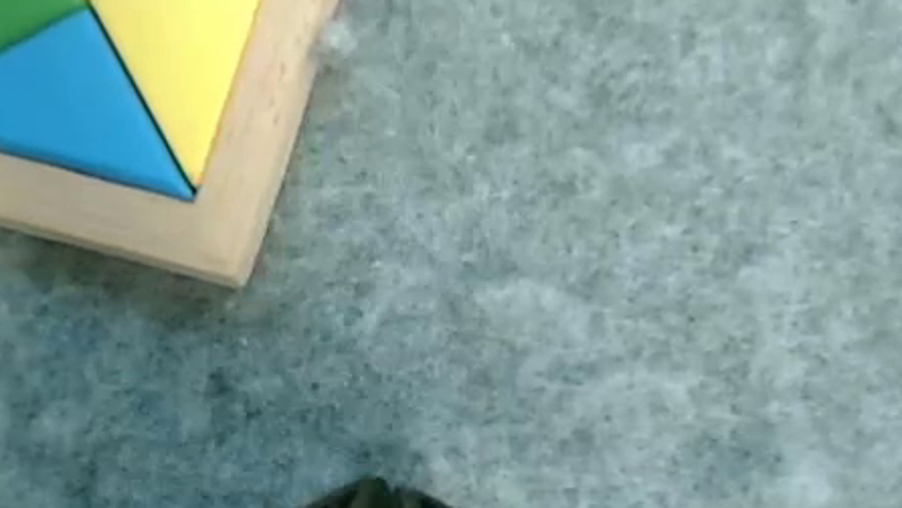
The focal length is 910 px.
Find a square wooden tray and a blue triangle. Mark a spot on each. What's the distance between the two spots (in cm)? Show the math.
Square wooden tray: pixel (207, 237), depth ≈ 13.0 cm
Blue triangle: pixel (53, 100), depth ≈ 13.1 cm
Gap across the image ≈ 3.0 cm
Depth gap = 13.1 − 13.0 = 0.1 cm
Total distance = √(gap across the image² + depth gap²) = √(3.0² + 0.1²) = 3.0 cm
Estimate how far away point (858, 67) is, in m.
0.145
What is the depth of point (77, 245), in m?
0.136
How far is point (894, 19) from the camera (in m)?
0.146
